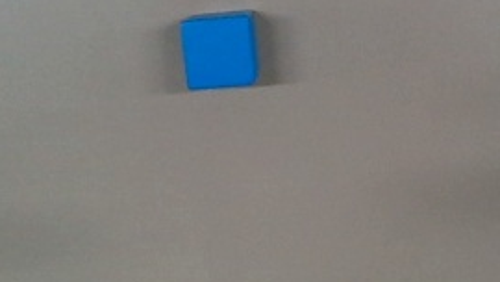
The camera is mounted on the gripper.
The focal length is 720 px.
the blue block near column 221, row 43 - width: 50 millimetres.
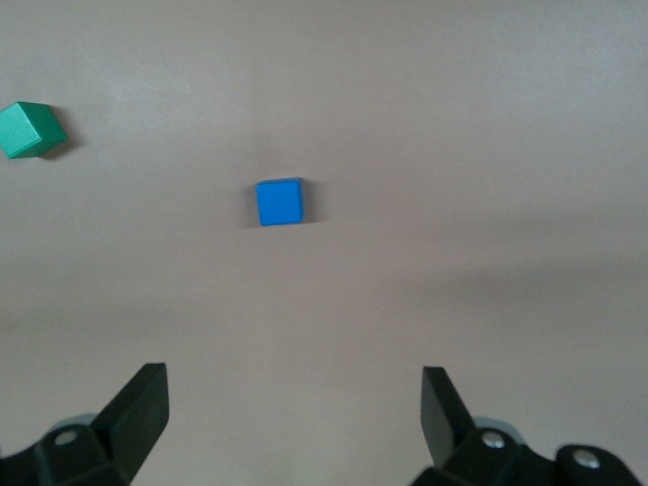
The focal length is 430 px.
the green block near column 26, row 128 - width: 66 millimetres.
